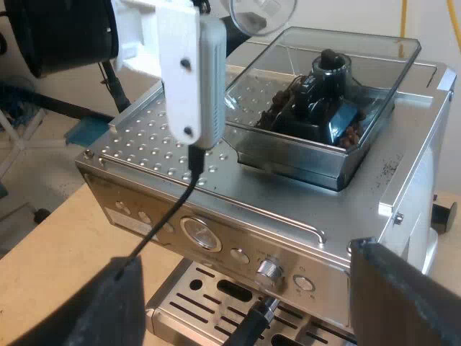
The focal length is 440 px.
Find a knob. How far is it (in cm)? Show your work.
Location: (269, 273)
Opposite edges: (258, 268), (278, 279)
Span in pixels = sqrt((278 - 258)^2 + (279 - 268)^2) = 23 px
Real span: about 2.0 cm
Distance from the camera = focal length * real span / span in pixels = 440 * 2.0 / 23 = 38.3 cm
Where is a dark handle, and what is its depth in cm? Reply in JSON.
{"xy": [253, 324], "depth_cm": 46.5}
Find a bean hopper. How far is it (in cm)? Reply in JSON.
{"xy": [324, 161], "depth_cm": 33.1}
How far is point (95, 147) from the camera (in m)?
0.463
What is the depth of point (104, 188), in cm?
45.2
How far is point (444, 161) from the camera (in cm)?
130.5
